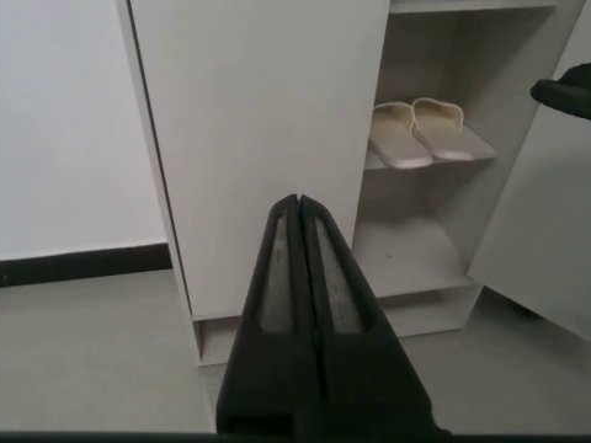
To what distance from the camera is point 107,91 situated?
660mm

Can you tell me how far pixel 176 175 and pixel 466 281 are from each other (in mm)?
551

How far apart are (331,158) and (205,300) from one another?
0.936ft

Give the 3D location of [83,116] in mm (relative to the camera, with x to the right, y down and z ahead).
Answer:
(-367, -182, 674)

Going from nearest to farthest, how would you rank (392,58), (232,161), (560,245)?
(232,161)
(560,245)
(392,58)

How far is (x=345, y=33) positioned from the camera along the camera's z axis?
0.41 m

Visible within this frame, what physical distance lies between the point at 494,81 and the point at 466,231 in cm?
26.4

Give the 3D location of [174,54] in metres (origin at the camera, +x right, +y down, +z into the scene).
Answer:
(-0.115, -0.158, 0.377)

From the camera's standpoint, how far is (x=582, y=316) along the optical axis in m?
0.63

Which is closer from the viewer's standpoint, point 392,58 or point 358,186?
point 358,186

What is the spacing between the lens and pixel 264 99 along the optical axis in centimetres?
43.0

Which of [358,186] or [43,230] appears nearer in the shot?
[358,186]

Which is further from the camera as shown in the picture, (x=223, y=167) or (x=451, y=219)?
(x=451, y=219)

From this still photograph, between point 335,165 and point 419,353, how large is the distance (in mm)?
464

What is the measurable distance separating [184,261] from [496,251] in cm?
49.9

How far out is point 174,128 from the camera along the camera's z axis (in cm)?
42.2

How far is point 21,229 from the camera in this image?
2.543 ft

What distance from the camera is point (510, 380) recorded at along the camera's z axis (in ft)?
2.51

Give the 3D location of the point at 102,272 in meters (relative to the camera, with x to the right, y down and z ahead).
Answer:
(-0.431, 0.114, 0.874)

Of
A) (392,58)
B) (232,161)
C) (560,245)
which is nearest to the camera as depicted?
(232,161)

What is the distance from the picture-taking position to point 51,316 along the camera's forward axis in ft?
2.62

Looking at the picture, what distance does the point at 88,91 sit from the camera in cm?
65.3

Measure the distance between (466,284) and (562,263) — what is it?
0.16m
